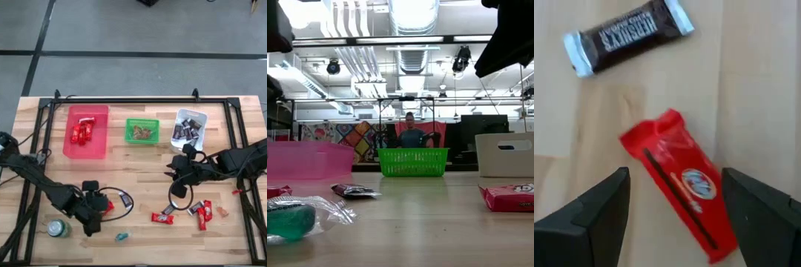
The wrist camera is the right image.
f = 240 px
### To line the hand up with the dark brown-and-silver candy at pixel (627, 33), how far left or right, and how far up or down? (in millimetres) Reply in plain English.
Shift it 27 mm to the left and 64 mm up.

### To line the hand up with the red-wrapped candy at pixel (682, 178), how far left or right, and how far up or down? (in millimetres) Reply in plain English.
Shift it 5 mm to the right and 10 mm down.

